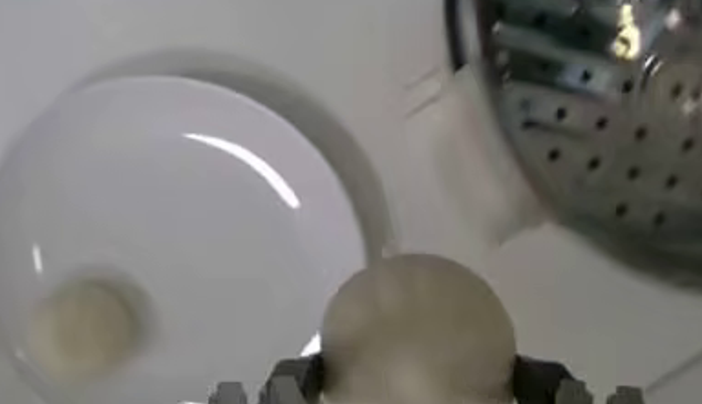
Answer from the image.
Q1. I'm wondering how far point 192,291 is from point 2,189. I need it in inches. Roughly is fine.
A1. 7

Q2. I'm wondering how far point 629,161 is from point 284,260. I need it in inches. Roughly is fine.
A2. 11

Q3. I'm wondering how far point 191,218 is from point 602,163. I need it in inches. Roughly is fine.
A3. 13

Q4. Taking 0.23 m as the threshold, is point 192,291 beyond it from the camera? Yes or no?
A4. Yes.

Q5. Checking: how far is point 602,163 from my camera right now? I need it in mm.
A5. 340

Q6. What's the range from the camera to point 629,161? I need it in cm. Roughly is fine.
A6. 34

